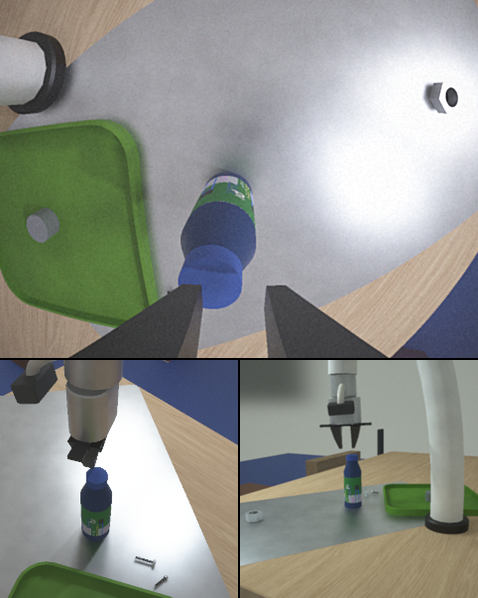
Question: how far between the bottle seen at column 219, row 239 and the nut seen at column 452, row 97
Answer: My estimate is 269 mm.

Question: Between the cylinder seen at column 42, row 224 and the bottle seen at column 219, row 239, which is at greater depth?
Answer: The cylinder is the farther one.

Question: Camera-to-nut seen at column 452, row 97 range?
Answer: 208 mm.

